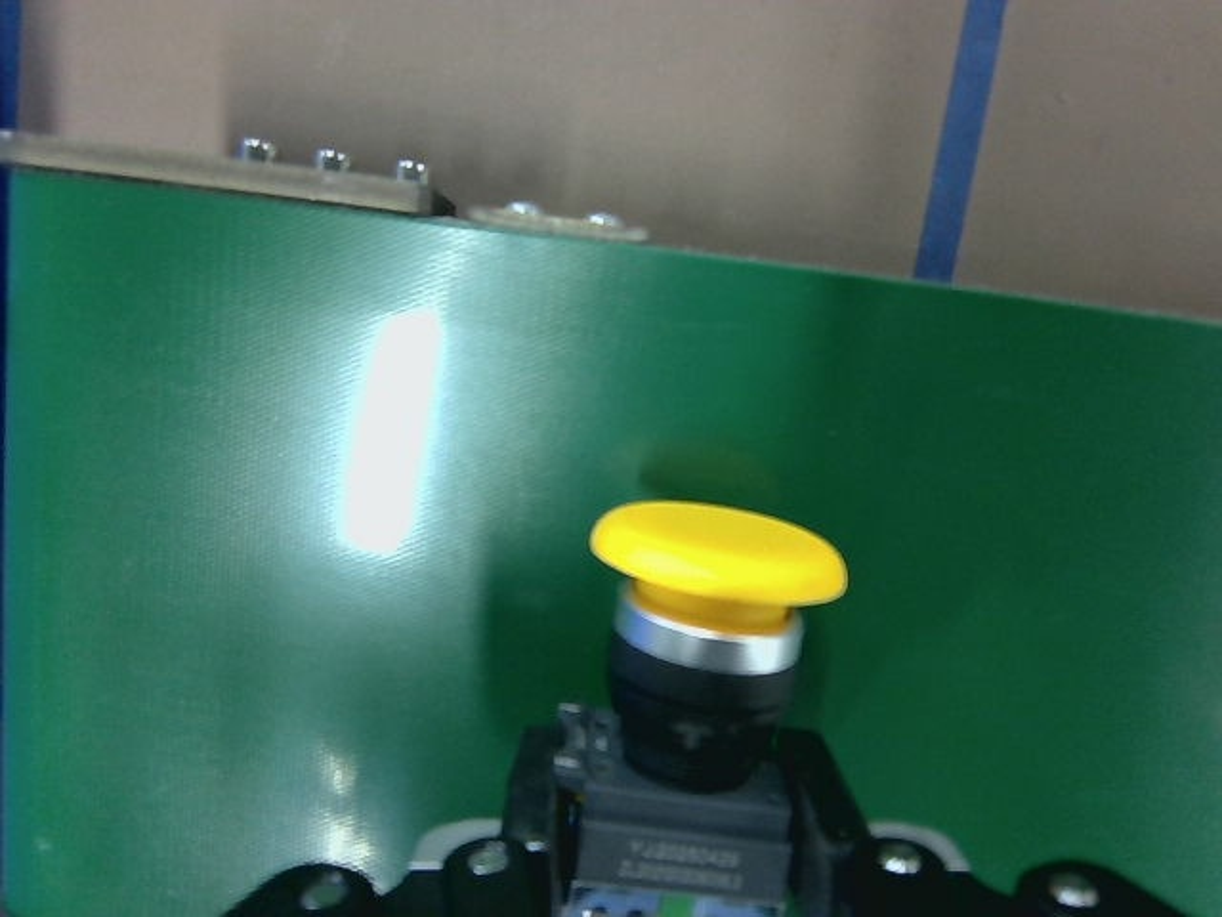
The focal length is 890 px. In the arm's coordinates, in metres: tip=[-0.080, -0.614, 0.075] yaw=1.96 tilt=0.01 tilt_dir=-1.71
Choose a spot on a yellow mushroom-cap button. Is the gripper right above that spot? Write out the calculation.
Yellow mushroom-cap button: at (715, 568)
Going straight down, the gripper lands at: (684, 779)
Gap right in the image ≈ 0.004 m
Gap up in the image ≈ 0.044 m
Image right, in the arm's axes = (cos(yaw), sin(yaw)) = (cos(1.96), sin(1.96)) = (-0.379, 0.925)
Image up, in the arm's axes = (-sin(yaw), cos(yaw)) = (-0.925, -0.379)
Move = gap right × image right + gap up × image up = 0.004 × (-0.379, 0.925) + 0.044 × (-0.925, -0.379) = (-0.042, -0.013) m
Target = tip + move = (-0.080, -0.614) + (-0.042, -0.013) = (-0.122, -0.627) m
Distance to move = √((-0.042)² + (-0.013)²) = 0.044 m
Lined up (within 0.02 m)? 0.044 ≥ 0.02, so no
